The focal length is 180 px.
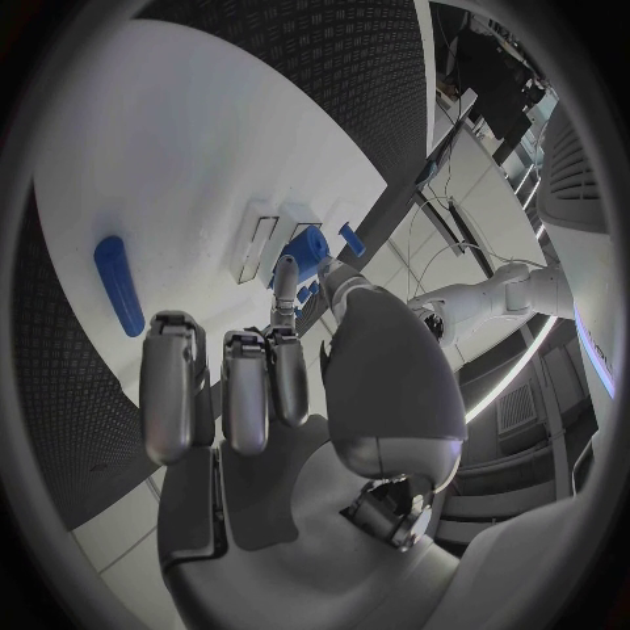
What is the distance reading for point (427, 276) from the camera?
1.317 meters

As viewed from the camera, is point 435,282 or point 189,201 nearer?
point 189,201

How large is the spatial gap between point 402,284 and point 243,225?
5.444 ft

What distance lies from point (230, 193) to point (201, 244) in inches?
1.21

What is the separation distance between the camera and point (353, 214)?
0.248 metres

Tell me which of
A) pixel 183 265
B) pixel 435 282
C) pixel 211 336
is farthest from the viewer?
pixel 435 282

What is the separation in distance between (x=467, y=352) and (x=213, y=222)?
73.49 inches

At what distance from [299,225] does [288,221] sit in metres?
0.011

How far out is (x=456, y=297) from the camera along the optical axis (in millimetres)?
327

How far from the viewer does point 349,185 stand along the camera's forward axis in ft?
0.581

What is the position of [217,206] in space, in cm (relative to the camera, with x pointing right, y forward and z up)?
(-5.2, 8.4, 4.8)

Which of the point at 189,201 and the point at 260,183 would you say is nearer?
the point at 189,201

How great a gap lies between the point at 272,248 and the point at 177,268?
0.232ft

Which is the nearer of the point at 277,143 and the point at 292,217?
the point at 277,143

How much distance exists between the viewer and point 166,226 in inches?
2.60

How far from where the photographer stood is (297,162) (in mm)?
103

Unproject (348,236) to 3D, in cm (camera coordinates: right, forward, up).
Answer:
(5.4, 23.5, 8.7)

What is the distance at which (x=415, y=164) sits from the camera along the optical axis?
1.057 feet

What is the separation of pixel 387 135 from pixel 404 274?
1516 millimetres

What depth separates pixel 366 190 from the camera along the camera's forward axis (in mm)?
221

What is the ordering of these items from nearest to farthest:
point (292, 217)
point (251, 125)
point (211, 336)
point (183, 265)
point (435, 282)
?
point (251, 125)
point (183, 265)
point (292, 217)
point (211, 336)
point (435, 282)

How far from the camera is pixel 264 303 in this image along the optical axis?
244 mm

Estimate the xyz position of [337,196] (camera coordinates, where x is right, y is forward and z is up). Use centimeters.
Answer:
(3.0, 17.5, 10.3)
